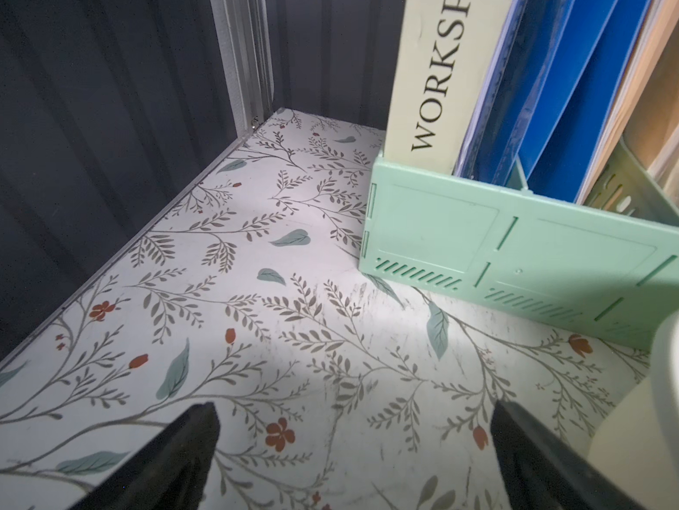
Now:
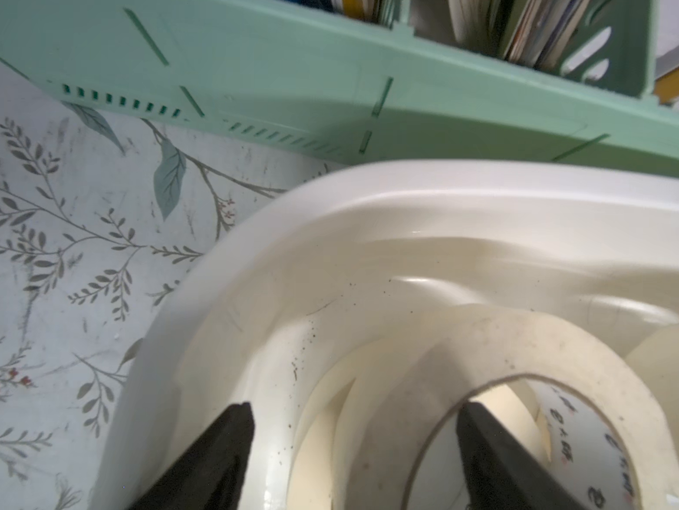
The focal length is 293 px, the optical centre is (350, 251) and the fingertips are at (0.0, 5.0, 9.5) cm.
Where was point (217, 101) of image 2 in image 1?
[504, 273]
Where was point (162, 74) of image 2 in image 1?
[483, 254]
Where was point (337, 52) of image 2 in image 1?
[643, 240]
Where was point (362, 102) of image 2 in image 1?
[635, 274]
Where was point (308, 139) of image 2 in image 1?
[555, 305]
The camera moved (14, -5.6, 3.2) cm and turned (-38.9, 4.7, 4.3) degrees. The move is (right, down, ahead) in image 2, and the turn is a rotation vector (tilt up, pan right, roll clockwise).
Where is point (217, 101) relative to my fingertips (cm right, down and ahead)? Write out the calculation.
In image 1: (504, 273)
Lens distortion: small
With the camera's turn undone = (504, 273) rotated by (38.9, -4.7, -4.3) degrees = (497, 39)
Parallax in x = 497 − 217 = 280 px
Pixels from centre = 497 − 350 = 147 px
Depth = (focal length × move right − pixels from centre × move ahead) ÷ parallax = (293 × 14 − 147 × 3.2) ÷ 280 = (4102 − 470.4) ÷ 280 = 3631.6 ÷ 280 = 13.0 cm
Right of the camera ≈ -5.9 cm
Down from the camera ≈ -6.2 cm
Offset = (right, down, depth) − fingertips = (-5.9, -6.2, 13.0) − (0.0, 5.0, 9.5) = (-5.9, -11.2, 3.5) cm
Is that point where the fingertips would close? no
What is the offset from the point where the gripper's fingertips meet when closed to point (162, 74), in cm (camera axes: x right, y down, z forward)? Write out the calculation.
In image 1: (483, 254)
Lens distortion: small
With the camera's turn undone = (483, 254) rotated by (38.9, -4.7, -4.3) degrees = (478, 11)
Parallax in x = 478 − 162 = 316 px
Pixels from centre = 478 − 350 = 128 px
Depth = (focal length × move right − pixels from centre × move ahead) ÷ parallax = (293 × 14 − 128 × 3.2) ÷ 316 = (4102 − 409.6) ÷ 316 = 3692.4 ÷ 316 = 11.7 cm
Right of the camera ≈ -7.5 cm
Down from the camera ≈ -6.6 cm
Offset = (right, down, depth) − fingertips = (-7.5, -6.6, 11.7) − (0.0, 5.0, 9.5) = (-7.5, -11.6, 2.2) cm
Is that point where the fingertips would close? no
